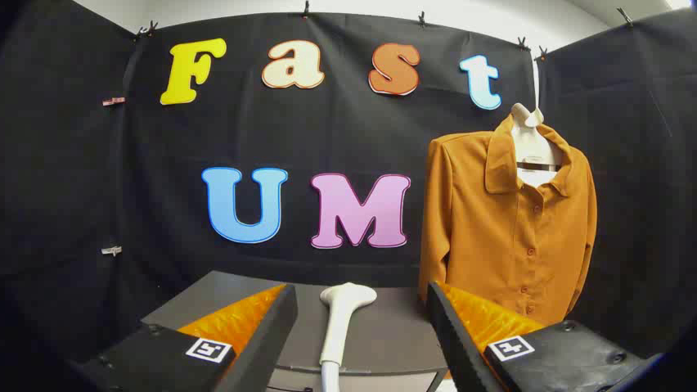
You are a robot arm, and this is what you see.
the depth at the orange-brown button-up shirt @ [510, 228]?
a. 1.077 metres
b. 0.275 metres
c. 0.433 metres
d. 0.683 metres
c. 0.433 metres
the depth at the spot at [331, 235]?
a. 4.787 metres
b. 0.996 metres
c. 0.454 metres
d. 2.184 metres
b. 0.996 metres
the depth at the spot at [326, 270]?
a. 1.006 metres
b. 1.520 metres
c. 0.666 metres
a. 1.006 metres
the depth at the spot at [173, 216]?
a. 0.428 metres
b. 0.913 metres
b. 0.913 metres
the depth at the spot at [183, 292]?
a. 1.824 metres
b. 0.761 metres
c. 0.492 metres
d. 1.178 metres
c. 0.492 metres
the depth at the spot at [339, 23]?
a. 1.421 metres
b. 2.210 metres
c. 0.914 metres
c. 0.914 metres
